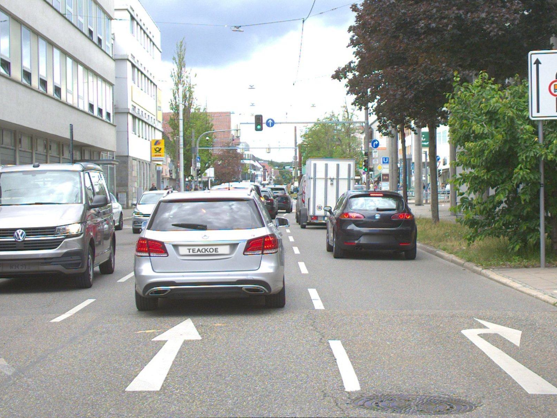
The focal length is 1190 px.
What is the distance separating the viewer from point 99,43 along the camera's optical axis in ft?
203

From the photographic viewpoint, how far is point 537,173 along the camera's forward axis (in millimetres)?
23639

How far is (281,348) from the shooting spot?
11.2 m

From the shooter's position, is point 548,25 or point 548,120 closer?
point 548,120

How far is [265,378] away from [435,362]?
1732 mm

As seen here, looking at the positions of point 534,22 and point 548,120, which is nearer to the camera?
point 548,120

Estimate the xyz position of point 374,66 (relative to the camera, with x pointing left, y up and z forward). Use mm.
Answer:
(-3071, 4563, 38316)

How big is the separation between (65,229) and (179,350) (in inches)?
298

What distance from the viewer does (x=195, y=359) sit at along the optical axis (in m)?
10.5

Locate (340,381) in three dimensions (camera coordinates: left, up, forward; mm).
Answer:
(-472, -1311, 9109)

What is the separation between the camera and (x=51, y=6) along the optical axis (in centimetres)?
4923

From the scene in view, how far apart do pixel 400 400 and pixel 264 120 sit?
224 ft

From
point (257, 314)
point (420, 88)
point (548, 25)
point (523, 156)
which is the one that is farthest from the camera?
point (420, 88)

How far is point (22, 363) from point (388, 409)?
12.0 ft

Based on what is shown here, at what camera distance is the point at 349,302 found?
51.2 ft

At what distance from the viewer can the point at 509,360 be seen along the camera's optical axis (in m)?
10.5

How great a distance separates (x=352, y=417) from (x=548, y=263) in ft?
44.7

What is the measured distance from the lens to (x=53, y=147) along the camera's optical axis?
54118 mm

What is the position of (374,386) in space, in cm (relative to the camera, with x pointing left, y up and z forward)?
(-72, -132, 894)

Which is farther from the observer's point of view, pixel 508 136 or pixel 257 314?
pixel 508 136

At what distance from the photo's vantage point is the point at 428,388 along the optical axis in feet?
29.4

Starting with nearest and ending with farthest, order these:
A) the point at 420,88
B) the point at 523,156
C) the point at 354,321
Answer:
the point at 354,321 < the point at 523,156 < the point at 420,88

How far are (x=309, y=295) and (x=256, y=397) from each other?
8209mm
